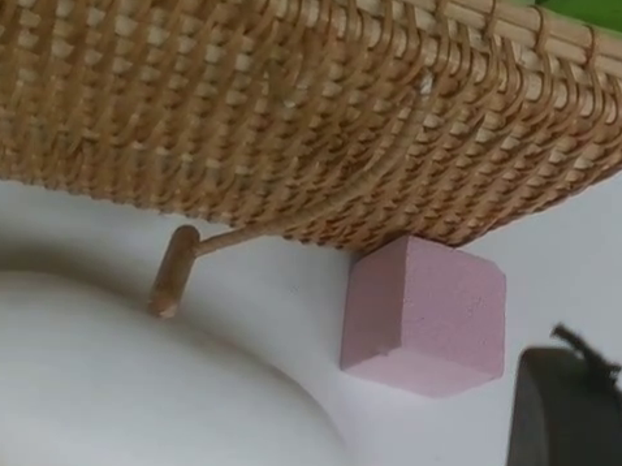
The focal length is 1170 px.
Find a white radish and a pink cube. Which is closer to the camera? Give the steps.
White radish: pixel (108, 421), depth ≈ 27.0 cm
Pink cube: pixel (427, 314), depth ≈ 34.2 cm
Comparison: 27.0 < 34.2
Closer: white radish
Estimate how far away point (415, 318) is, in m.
0.340
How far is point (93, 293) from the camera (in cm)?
29.0
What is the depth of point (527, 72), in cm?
27.3
